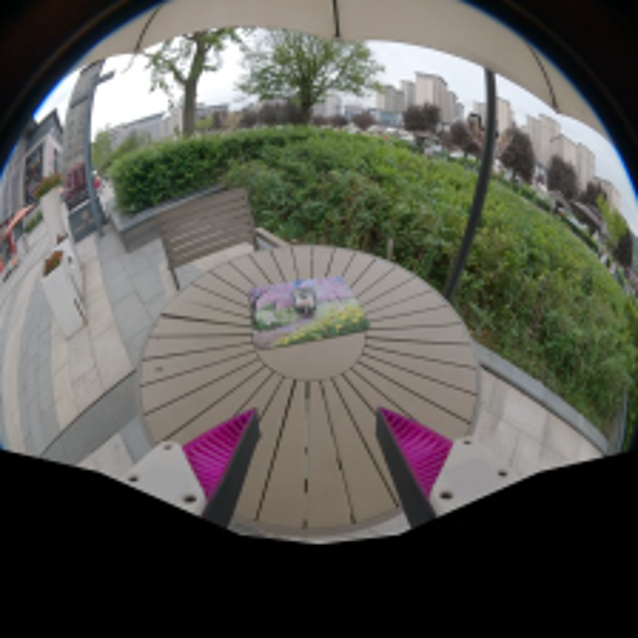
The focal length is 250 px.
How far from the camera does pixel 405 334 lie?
576 millimetres

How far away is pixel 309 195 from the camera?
7.940 ft

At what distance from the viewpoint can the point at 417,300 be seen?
67.4 centimetres

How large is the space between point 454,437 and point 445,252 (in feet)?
4.959

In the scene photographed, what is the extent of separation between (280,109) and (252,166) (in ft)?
12.456

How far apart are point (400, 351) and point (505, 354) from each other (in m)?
1.631

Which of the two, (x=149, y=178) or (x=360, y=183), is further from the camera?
(x=149, y=178)

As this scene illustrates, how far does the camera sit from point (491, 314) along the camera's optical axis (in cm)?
151.4

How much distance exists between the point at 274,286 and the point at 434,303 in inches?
18.09

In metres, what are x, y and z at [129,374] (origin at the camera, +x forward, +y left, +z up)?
(1.272, 1.274, -0.378)

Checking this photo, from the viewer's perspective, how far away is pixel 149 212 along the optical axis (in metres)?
2.465

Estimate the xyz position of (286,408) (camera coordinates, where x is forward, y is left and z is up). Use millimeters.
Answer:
(435, 61, -166)

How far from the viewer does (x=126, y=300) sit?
5.822ft

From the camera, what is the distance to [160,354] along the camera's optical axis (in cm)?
49.1

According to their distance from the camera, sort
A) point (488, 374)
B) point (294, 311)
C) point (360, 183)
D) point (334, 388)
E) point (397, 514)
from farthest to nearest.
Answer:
point (360, 183) > point (488, 374) > point (294, 311) > point (334, 388) > point (397, 514)

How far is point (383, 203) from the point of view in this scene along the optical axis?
1958 millimetres

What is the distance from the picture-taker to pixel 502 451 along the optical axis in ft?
3.451

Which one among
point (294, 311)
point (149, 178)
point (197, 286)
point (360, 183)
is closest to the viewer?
point (294, 311)

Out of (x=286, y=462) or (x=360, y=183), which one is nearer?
(x=286, y=462)

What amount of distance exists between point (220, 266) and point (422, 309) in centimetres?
63.1

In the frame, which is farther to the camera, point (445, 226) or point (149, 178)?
point (149, 178)

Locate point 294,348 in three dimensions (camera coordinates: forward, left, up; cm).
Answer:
(53.3, 5.3, -6.6)

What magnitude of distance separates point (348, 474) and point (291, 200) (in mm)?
2601
